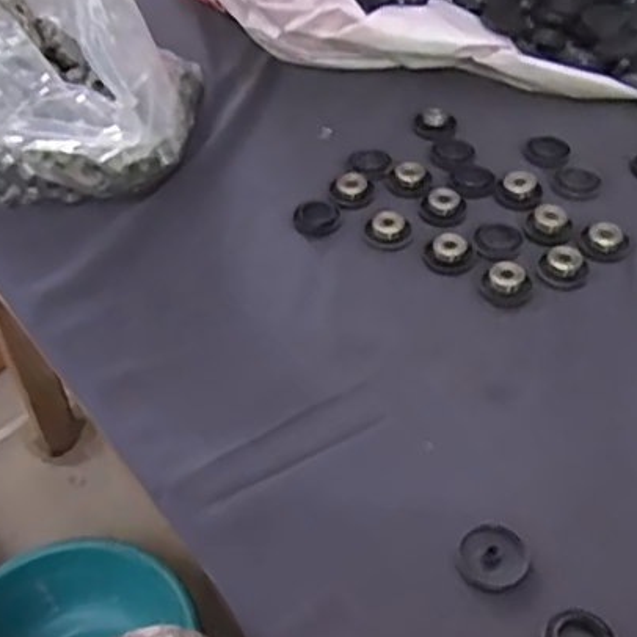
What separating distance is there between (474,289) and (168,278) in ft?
0.65

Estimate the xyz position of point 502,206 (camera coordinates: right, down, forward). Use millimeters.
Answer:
(128, -78, 624)

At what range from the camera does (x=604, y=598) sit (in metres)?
0.43

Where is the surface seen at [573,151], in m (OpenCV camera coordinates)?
(0.189, -0.124, 0.668)

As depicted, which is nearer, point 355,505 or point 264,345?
point 355,505

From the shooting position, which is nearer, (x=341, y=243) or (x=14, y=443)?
(x=341, y=243)

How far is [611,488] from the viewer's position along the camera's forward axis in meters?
0.47

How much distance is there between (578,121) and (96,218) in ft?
1.22

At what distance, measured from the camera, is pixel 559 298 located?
1.861ft

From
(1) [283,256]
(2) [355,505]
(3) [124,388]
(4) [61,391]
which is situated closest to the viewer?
(2) [355,505]

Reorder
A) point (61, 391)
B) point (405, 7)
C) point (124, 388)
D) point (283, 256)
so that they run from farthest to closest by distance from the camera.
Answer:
1. point (61, 391)
2. point (405, 7)
3. point (283, 256)
4. point (124, 388)

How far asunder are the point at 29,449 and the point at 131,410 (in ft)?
2.05

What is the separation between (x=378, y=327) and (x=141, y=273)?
158 millimetres

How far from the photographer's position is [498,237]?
602mm

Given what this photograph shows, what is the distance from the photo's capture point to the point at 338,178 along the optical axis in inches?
25.45

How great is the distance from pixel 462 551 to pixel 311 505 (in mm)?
80

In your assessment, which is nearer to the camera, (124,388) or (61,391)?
(124,388)

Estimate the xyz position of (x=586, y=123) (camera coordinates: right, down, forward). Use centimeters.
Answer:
(20.5, -15.0, 68.9)

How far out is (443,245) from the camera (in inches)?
23.20

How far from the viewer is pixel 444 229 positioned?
612 mm

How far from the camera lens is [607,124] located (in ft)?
2.25

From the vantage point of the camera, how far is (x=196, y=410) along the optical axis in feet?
1.67

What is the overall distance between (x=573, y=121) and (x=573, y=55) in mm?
55
